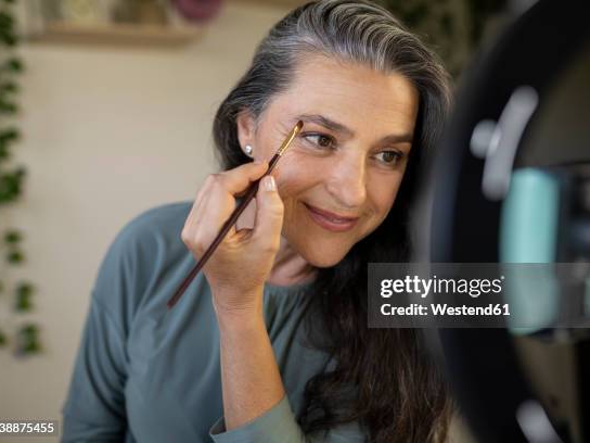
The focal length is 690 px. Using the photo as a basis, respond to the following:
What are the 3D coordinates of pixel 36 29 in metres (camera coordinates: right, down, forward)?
(-0.71, -0.52, 1.90)

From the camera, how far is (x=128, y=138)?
6.97ft

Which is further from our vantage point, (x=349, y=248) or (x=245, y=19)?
(x=245, y=19)

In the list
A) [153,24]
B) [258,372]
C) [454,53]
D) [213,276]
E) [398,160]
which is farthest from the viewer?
[454,53]

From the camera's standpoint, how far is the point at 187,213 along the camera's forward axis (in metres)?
1.01

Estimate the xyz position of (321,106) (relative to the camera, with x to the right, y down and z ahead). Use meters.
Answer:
(0.03, -0.12, 0.70)

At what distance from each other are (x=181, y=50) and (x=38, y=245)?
74 cm

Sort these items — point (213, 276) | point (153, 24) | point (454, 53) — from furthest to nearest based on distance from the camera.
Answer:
point (454, 53) → point (153, 24) → point (213, 276)

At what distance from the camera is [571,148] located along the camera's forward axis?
0.21 metres

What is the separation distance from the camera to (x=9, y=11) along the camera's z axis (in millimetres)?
1890

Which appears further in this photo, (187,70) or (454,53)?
(454,53)

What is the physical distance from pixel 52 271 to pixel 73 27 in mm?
701

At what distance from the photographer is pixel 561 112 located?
0.26 metres

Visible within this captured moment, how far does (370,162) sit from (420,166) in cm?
9

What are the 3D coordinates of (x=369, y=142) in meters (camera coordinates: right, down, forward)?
(0.07, -0.08, 0.67)

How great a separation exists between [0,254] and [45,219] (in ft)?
0.50

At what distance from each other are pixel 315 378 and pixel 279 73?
352mm

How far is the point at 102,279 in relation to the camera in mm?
957

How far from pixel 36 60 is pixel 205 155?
1.93 ft

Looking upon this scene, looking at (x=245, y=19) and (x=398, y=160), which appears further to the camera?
(x=245, y=19)

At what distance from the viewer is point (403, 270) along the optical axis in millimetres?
325

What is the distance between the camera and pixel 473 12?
2.71m

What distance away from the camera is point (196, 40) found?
7.28ft
